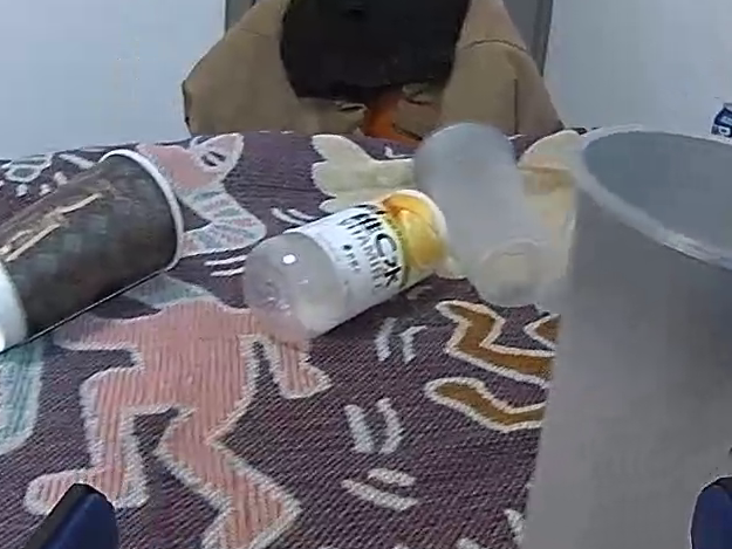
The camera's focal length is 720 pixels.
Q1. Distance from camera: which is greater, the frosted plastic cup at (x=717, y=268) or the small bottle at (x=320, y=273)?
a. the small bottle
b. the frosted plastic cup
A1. a

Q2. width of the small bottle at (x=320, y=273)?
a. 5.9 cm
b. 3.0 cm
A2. a

